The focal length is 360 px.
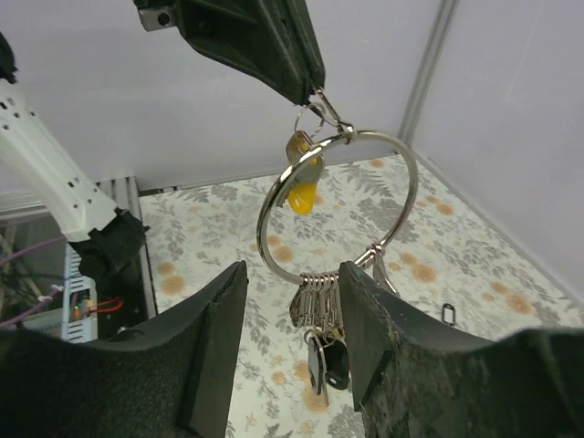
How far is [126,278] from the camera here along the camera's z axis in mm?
542

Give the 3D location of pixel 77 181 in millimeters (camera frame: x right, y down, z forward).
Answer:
(-274, -53, 444)

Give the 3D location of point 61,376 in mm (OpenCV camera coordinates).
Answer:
(-25, 16, 37)

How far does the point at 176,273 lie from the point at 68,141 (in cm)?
35.2

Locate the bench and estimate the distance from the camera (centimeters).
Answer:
(229, 219), 72.6 centimeters

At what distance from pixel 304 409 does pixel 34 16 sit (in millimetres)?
711

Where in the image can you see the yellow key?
(303, 189)

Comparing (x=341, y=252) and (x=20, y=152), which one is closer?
(x=20, y=152)

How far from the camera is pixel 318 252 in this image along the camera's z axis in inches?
26.88

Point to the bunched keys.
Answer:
(321,306)

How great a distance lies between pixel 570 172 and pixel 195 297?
765 mm

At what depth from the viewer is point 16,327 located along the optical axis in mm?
516

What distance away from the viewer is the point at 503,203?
784 millimetres

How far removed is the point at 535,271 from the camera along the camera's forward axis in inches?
27.62

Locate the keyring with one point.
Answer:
(415, 182)

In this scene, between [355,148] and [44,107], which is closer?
[44,107]

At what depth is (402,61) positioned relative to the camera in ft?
2.826

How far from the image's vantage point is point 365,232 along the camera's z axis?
0.736 m

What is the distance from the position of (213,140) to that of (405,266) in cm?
49.6

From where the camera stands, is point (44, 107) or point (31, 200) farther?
point (31, 200)

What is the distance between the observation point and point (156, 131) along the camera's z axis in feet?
2.457
